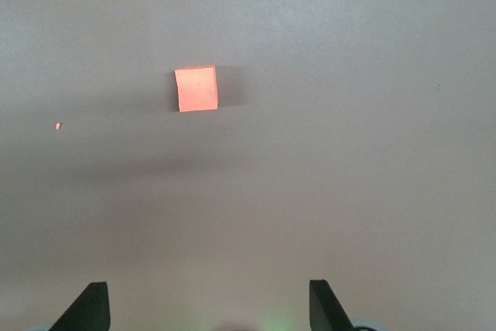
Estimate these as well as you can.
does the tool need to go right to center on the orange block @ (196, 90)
Nope

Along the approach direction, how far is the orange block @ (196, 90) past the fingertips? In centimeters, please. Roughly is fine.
I'd say 36 cm.

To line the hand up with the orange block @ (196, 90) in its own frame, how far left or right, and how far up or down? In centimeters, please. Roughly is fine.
The gripper should go 4 cm to the left and 12 cm up.

